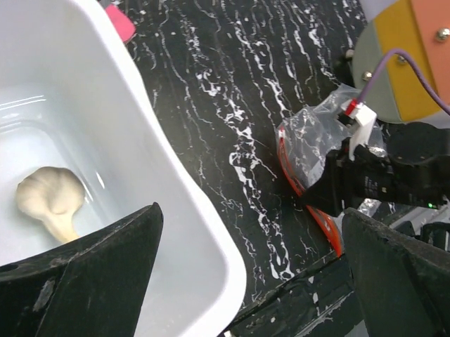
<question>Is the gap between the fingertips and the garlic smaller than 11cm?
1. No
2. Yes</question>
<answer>1</answer>
